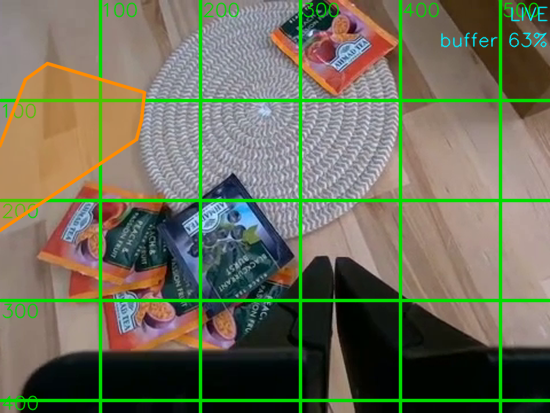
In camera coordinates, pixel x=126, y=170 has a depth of 29.5 cm.
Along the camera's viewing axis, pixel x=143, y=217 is 27.0 cm out.
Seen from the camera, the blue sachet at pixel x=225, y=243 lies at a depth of 24.8 cm.
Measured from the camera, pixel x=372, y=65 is 27.3 cm away.
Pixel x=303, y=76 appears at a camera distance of 28.2 cm.
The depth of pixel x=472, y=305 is 21.8 cm.
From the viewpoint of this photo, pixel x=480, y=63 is 26.3 cm away.
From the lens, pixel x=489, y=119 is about 25.0 cm away.
